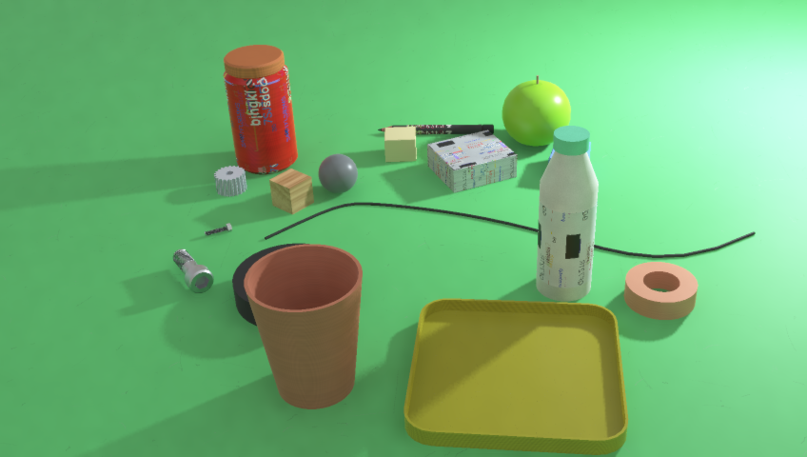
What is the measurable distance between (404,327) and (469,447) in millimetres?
156

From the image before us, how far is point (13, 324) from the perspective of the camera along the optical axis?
2.838ft

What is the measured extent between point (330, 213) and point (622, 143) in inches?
14.14

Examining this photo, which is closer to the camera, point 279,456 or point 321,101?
point 279,456

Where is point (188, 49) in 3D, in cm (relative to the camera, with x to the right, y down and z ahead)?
(-32.1, -26.7, 142.6)

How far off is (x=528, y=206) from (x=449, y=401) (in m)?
0.313

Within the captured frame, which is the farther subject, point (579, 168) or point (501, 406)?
point (579, 168)

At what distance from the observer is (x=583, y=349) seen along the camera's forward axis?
795 mm

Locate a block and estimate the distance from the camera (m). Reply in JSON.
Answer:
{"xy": [400, 144], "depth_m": 1.084}

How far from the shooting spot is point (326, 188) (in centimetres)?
102.8

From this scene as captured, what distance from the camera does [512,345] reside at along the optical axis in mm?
804

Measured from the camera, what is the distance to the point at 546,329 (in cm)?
82.0

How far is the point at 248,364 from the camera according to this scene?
0.803 metres

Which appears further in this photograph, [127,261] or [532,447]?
[127,261]

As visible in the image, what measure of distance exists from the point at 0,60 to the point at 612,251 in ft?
3.236

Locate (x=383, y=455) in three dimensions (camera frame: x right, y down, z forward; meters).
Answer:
(-0.014, 0.168, 0.707)

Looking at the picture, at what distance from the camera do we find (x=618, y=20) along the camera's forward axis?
4.765ft

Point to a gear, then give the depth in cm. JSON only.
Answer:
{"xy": [230, 181], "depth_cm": 103.5}

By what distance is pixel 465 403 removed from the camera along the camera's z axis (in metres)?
0.747
